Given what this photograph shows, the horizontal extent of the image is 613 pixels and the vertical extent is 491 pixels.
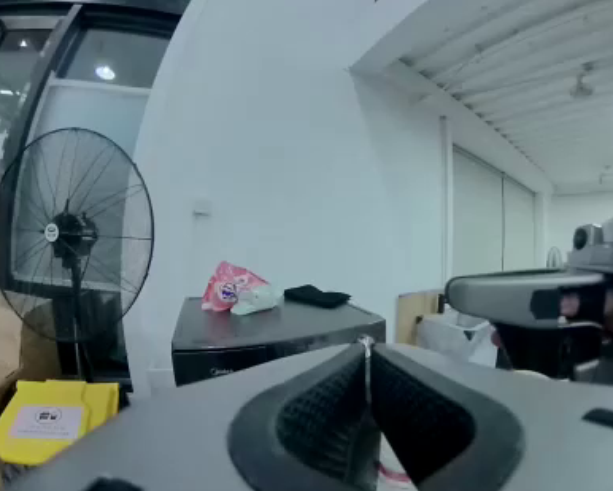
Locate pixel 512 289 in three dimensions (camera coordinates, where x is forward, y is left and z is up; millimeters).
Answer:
(95, -105, -26)

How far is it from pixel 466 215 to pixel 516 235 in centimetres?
176.0

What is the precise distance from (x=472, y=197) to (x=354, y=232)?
74.09 inches

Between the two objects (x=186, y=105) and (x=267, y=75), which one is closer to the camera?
(x=186, y=105)

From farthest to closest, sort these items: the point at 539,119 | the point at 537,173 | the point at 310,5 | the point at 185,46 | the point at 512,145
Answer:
1. the point at 537,173
2. the point at 512,145
3. the point at 539,119
4. the point at 310,5
5. the point at 185,46

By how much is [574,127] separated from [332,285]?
3.411 meters

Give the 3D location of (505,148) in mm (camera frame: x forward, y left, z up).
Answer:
(2453, -2766, 1363)

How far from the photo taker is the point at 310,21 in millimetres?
1382

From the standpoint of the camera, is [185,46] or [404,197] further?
[404,197]

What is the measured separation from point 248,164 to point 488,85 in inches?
89.50

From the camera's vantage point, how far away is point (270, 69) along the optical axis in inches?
51.70

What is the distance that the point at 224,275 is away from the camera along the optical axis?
0.906 meters

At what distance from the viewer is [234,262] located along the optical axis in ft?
4.284

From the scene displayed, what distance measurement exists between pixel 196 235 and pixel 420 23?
5.821ft

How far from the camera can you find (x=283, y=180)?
1.394 metres

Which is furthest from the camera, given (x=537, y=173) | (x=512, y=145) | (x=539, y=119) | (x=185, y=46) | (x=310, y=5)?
(x=537, y=173)

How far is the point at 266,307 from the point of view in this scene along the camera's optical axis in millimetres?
834

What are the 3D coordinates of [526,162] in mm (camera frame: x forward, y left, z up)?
(2738, -3569, 1338)

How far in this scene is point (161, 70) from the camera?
107.8 centimetres

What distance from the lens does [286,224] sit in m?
1.412

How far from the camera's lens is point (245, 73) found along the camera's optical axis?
1.261 m

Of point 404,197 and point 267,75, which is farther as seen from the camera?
point 404,197

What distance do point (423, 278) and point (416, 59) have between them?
6.383 ft
